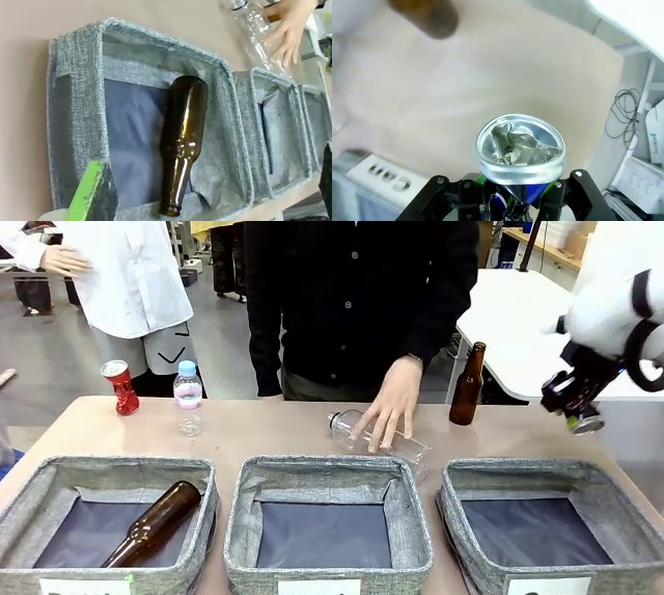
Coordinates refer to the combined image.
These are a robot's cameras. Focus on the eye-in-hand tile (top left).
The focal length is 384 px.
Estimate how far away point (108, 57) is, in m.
0.47
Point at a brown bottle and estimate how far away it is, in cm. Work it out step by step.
Location: (183, 140)
Edges: (170, 217), (190, 75)
Size in pixels = √((190 − 170)² + (217 − 75)²) = 143 px
Real size ≈ 18.6 cm
Depth = focal length × real size / size in pixels = 384 × 18.6 / 143 = 49.9 cm
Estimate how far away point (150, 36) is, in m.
0.42
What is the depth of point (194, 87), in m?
0.50
